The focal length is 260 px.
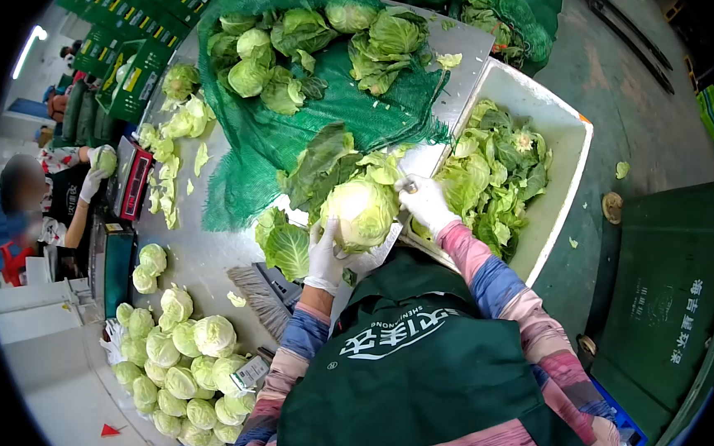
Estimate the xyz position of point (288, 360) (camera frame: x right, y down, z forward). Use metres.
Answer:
(-0.107, 0.211, 0.340)

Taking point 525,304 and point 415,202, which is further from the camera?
point 415,202

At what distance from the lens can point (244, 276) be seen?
1.998ft

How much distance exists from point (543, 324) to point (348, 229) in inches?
13.83

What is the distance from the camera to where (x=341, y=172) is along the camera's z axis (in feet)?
1.761

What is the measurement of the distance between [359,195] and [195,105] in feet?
2.326

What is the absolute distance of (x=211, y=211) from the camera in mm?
619

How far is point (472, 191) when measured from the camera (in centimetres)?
68.5

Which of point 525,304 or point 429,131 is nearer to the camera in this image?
point 525,304

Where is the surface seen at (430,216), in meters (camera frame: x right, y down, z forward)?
(0.121, -0.011, 0.407)

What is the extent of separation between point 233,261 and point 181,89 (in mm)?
672

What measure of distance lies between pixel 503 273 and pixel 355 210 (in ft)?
0.872

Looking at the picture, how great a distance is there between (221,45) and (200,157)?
0.369 meters

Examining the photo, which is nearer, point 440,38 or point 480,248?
point 480,248

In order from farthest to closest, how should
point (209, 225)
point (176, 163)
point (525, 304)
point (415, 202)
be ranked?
point (176, 163) → point (209, 225) → point (415, 202) → point (525, 304)

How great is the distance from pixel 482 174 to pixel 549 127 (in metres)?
0.388

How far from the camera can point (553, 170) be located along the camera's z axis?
2.378ft

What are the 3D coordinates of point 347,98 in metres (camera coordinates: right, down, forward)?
(-0.025, -0.315, 0.590)

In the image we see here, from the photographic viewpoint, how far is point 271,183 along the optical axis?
24.12 inches

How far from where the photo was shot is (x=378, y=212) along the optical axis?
44.8 centimetres

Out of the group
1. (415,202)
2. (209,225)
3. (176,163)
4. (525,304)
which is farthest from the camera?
(176,163)

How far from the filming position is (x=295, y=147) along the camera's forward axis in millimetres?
589

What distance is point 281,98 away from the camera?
0.639 metres
